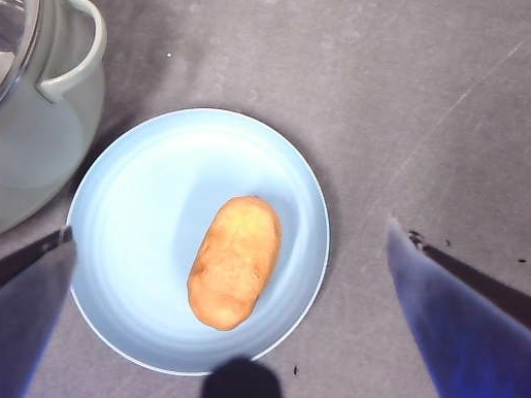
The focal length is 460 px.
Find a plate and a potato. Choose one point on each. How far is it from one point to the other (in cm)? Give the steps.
Plate: pixel (146, 202), depth ≈ 38.2 cm
Potato: pixel (238, 253), depth ≈ 31.0 cm
Gap in the image plane ≈ 7.9 cm
Depth gap = 38.2 − 31.0 = 7.2 cm
Total distance = √(gap in the image plane² + depth gap²) = √(7.9² + 7.2²) = 10.7 cm
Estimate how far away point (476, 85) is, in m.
0.399
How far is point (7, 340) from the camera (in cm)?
9.0
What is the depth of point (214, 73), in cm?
42.6
